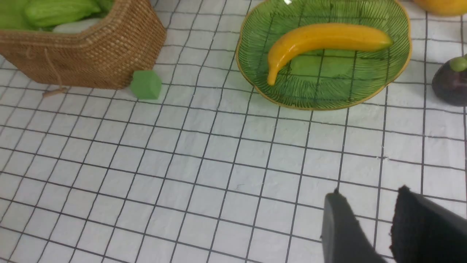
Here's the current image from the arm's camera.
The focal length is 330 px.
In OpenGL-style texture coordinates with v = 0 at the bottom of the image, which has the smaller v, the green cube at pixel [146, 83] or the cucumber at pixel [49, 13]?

the green cube

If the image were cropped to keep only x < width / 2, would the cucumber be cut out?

no

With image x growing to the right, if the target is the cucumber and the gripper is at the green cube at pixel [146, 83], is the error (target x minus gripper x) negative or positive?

negative

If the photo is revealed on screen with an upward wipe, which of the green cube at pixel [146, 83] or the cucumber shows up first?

the green cube

